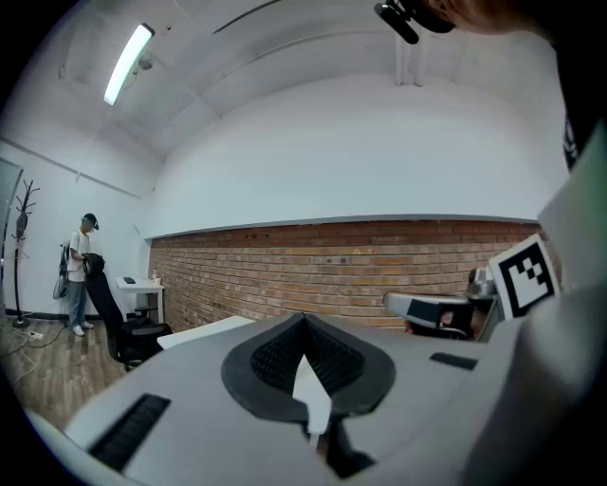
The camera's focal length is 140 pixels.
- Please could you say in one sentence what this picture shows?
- It is a fisheye view past a dark gripper over a pale surface, in a room with a partly brick wall and a person standing by an office chair on the left.
- From this vantage point, how far off is the spot at 276,306, in centimetres? Reply in plain English.
- About 91.4 cm from the camera.
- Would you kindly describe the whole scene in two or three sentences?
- A wide fisheye view shows a room with white upper walls, a band of reddish-brown brick and a wood-look floor, lit by a long ceiling light. Dark gripper fingers are in the foreground above a pale surface, with a black-and-white square marker on the right. On the left, a person in a cap and a white top stands behind a black office chair, near a coat stand and a small white table.
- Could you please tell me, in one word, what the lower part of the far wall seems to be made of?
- Brick
- Which is the closer of the two, the spot at 301,124 or the table at 204,329? Reply in plain English.
- The table at 204,329 is in front.
